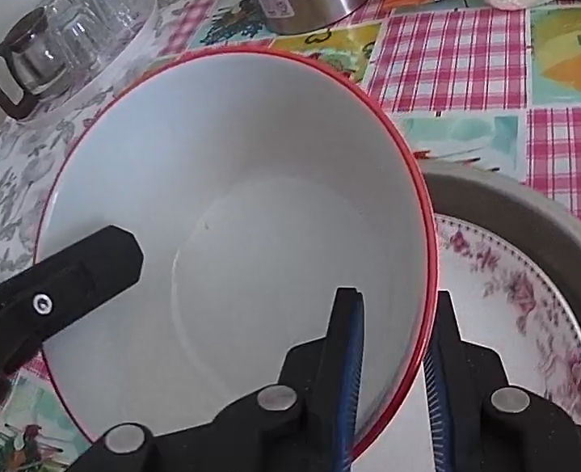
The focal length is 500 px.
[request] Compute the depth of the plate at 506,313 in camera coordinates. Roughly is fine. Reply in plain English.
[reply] Relative to the camera, the plate at 506,313 sits at a depth of 20 cm.
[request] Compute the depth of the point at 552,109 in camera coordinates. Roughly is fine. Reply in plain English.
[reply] Relative to the camera, the point at 552,109 sits at a depth of 28 cm.
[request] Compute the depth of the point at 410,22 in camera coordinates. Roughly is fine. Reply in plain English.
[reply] Relative to the camera, the point at 410,22 sits at a depth of 39 cm.
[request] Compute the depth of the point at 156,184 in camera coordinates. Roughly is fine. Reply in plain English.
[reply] Relative to the camera, the point at 156,184 sits at a depth of 16 cm.
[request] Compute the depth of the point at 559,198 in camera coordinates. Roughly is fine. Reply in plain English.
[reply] Relative to the camera, the point at 559,198 sits at a depth of 25 cm.
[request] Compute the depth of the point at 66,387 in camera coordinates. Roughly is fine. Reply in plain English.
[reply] Relative to the camera, the point at 66,387 sits at a depth of 12 cm.
